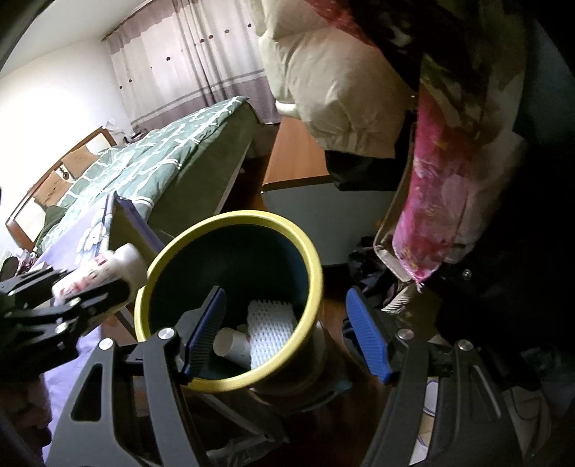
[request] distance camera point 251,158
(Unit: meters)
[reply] Somewhere near 2.053 meters.
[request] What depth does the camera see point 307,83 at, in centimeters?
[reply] The camera is 15.6 centimeters from point 307,83.
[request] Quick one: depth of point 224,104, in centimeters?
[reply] I'd estimate 163.6 centimeters.
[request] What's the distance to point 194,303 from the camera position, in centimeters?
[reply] I'd say 31.8 centimeters.
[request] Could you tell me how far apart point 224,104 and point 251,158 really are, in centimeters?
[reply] Best guess: 60.8 centimeters.
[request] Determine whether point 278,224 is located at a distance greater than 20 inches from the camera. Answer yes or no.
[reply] no
